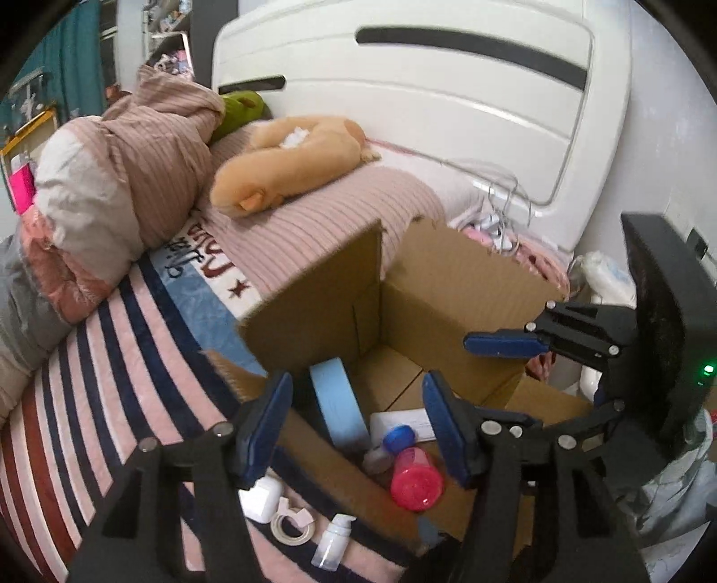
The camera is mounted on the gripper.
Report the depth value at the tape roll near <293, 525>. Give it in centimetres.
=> Maybe 19.9 centimetres.
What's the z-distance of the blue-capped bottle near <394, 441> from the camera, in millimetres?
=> Around 220 millimetres.
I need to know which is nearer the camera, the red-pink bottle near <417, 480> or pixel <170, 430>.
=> The red-pink bottle near <417, 480> sits closer.
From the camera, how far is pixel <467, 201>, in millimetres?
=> About 433 millimetres from the camera.
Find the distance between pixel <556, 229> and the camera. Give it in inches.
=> The camera is 16.8 inches from pixel <556, 229>.
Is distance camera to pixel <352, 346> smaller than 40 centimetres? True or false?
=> true
